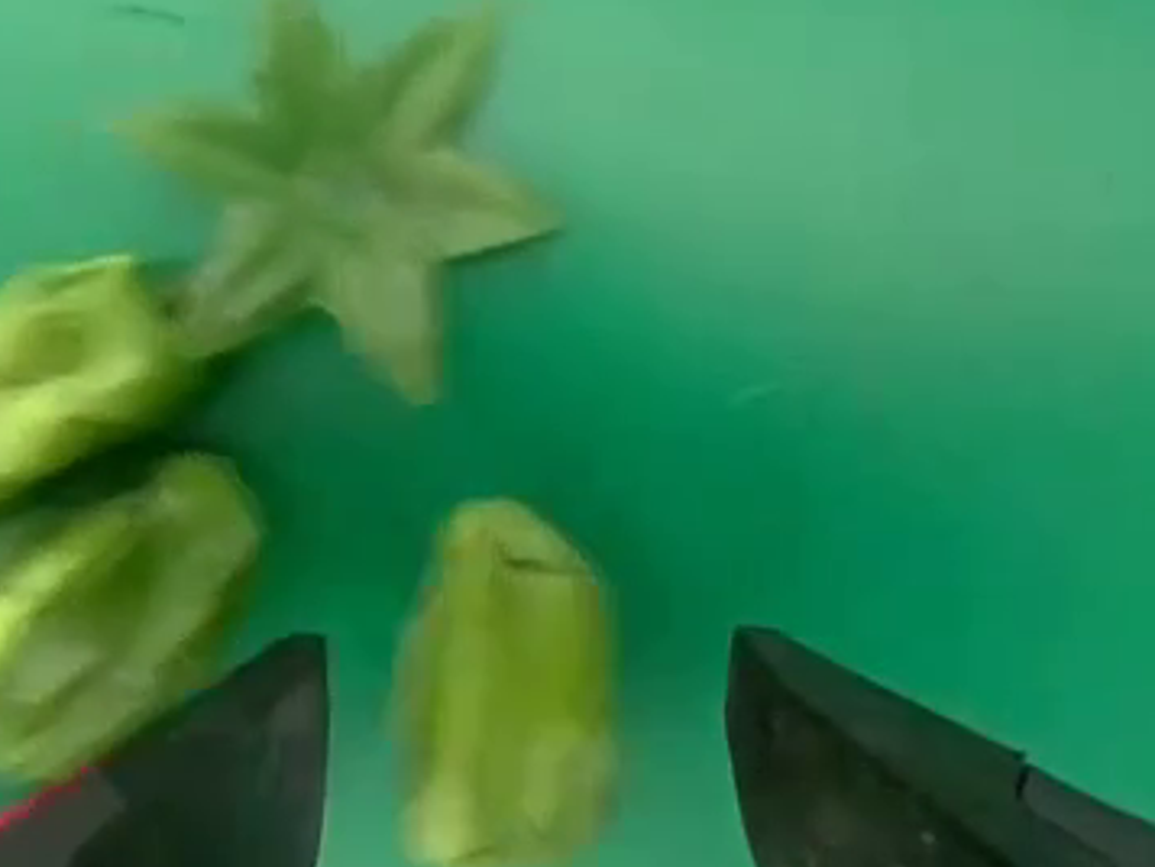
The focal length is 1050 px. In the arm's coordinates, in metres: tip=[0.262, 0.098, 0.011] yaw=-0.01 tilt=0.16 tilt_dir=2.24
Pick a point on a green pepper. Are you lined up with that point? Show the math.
Green pepper: at (66, 367)
Where the gripper would land: (540, 670)
Error right in the image ~ -0.050 m
Error up in the image ~ 0.030 m
Image right, in the arm's axes = (cos(yaw), sin(yaw)) = (cos(-0.01), sin(-0.01)) = (1.000, -0.010)
Image up, in the arm's axes = (-sin(yaw), cos(yaw)) = (0.010, 1.000)
Move = error right * image right + error up * image up = -0.050 * (1.000, -0.010) + 0.030 * (0.010, 1.000) = (-0.050, 0.030) m
Goal = tip + move = (0.262, 0.098) + (-0.050, 0.030) = (0.212, 0.128) m
Distance to move = sqrt((-0.050)**2 + 0.030**2) = 0.058 m
Lined up (within 0.02 m)? 0.058 >= 0.02, so no
